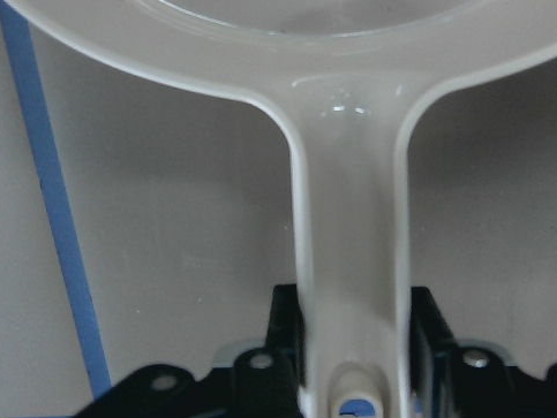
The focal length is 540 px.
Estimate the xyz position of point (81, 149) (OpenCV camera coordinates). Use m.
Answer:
(-0.077, -0.023, 0.215)

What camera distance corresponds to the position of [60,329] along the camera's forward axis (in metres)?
0.247

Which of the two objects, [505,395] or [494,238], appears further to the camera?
[494,238]

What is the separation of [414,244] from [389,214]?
0.274ft

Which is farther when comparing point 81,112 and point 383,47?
point 81,112

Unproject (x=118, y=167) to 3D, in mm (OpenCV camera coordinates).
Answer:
(-63, -16, 217)

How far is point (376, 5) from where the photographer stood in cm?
18.1

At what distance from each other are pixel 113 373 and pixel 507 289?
18.0cm

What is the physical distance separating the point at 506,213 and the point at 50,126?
0.604 ft

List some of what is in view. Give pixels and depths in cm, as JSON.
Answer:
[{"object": "dustpan handle", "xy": [351, 253], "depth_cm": 15.1}]

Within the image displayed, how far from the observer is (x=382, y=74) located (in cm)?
14.6

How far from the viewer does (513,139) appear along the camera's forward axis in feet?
0.670

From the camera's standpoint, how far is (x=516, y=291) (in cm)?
23.0

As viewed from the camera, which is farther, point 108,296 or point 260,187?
point 108,296

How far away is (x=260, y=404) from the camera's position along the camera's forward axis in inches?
3.49

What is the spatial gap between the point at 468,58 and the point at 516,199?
0.305 ft

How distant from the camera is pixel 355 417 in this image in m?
0.245

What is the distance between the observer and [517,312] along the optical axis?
0.767 feet
